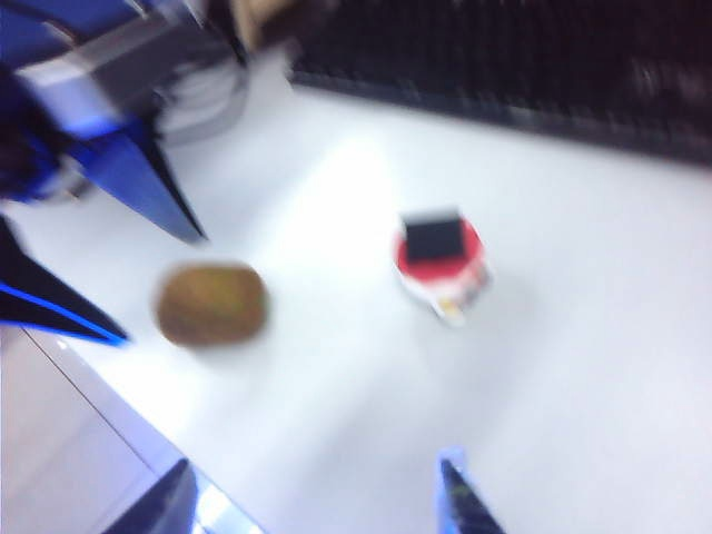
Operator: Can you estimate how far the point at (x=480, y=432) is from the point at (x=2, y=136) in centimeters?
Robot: Around 26.8 cm, point to point.
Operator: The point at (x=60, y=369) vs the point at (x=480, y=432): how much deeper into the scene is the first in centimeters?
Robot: The point at (x=60, y=369) sits 112.7 cm further back.
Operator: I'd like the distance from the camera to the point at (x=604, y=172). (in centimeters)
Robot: About 36.4 cm from the camera.
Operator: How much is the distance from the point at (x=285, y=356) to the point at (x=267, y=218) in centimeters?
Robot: Roughly 12.4 cm in a straight line.
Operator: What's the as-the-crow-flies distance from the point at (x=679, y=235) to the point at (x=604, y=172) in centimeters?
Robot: That's roughly 6.8 cm.
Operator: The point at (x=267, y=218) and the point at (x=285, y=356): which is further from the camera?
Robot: It's the point at (x=267, y=218).
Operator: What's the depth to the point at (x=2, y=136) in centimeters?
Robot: Roughly 21.6 cm.
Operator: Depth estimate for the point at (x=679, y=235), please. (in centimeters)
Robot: Depth: 32.3 cm.
